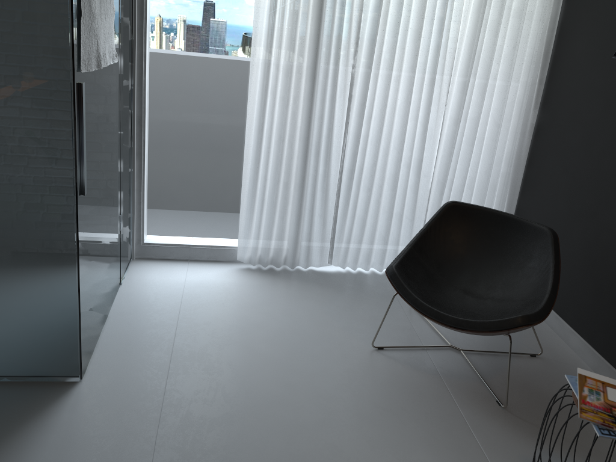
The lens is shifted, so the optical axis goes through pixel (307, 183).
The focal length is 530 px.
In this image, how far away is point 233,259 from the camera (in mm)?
3516

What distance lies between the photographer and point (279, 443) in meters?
2.07

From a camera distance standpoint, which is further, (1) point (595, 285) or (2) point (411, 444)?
(1) point (595, 285)

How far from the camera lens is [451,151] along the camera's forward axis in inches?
132

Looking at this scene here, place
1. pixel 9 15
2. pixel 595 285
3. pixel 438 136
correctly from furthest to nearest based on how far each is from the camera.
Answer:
pixel 438 136
pixel 595 285
pixel 9 15

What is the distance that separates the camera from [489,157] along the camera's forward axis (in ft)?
11.3

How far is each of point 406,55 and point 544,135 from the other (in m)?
1.01

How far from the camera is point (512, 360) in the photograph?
2.77 m

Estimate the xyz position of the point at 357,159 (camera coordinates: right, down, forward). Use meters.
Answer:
(0.31, -0.15, 3.36)

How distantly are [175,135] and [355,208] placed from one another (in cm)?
122

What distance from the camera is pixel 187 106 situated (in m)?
3.23

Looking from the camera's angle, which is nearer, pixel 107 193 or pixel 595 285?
pixel 107 193

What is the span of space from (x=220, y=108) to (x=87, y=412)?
1816mm

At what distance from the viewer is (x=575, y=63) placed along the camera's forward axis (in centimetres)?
306

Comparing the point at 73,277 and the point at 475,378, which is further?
the point at 475,378

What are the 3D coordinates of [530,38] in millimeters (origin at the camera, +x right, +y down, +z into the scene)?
(1369, -889, 3264)

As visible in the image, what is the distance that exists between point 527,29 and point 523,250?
1370 millimetres

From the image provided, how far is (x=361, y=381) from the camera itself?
248cm

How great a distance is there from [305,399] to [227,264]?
1.32m

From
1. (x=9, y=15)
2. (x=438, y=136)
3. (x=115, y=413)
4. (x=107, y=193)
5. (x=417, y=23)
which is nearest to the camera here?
(x=9, y=15)

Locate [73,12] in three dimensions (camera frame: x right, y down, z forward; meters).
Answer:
(-0.82, -0.59, 1.85)

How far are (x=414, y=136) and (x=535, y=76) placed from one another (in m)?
0.84

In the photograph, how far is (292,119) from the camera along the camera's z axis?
321 cm
